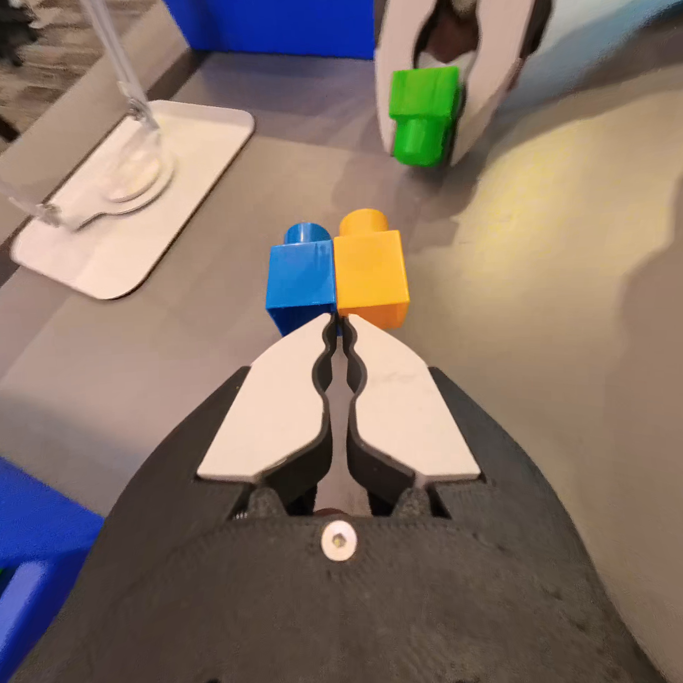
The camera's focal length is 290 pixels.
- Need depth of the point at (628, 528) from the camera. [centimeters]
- 12.8 cm
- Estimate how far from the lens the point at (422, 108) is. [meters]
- 0.146 m
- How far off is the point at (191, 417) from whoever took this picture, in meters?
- 0.076 m
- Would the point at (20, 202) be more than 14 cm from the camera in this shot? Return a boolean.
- True
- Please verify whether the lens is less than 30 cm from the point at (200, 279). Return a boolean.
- True
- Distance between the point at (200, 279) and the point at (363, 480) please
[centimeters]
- 20.8 cm
